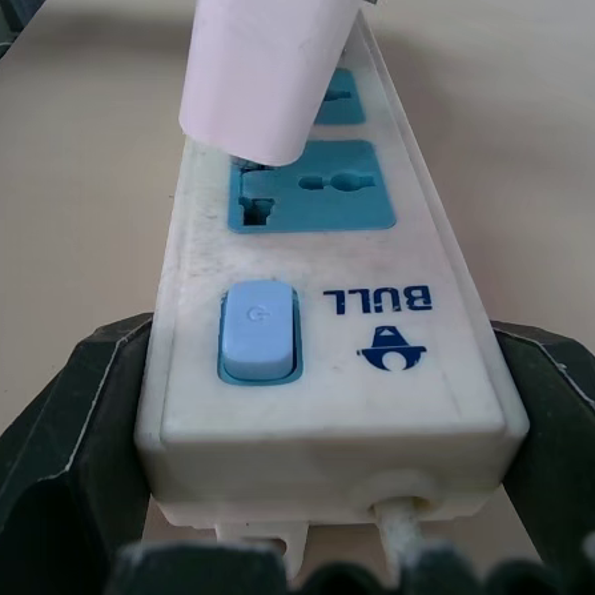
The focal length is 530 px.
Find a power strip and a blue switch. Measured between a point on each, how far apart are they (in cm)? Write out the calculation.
Power strip: at (389, 399), depth ≈ 7.4 cm
Blue switch: at (258, 342), depth ≈ 7.8 cm
Offset across the image ≈ 2.0 cm
Depth offset = 7.8 - 7.4 = 0.4 cm
Straight-line distance = sqrt(offset across the image^2 + depth offset^2) = sqrt(2.0^2 + 0.4^2) = 2.0 cm
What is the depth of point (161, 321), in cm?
8.5
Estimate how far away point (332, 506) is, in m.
0.082
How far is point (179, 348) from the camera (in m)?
0.081
